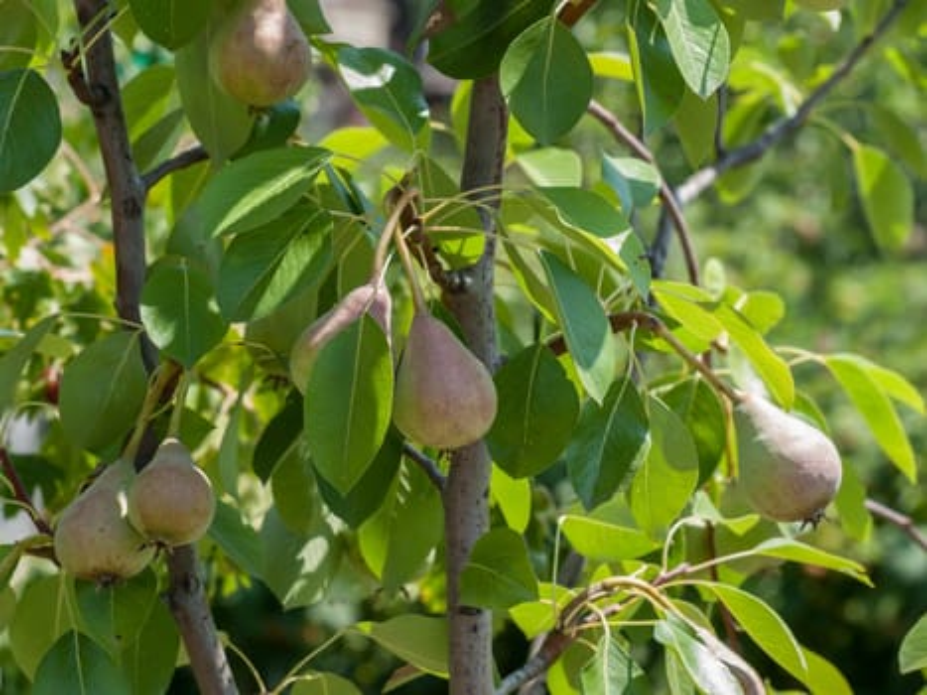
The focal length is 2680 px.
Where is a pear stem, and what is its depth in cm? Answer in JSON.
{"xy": [149, 406], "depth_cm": 129.6}
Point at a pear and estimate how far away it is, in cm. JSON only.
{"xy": [441, 388], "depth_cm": 115.0}
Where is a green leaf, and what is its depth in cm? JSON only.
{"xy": [350, 402], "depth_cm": 115.7}
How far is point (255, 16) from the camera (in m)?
1.213
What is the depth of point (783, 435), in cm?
125.9
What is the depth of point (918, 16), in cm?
188.6
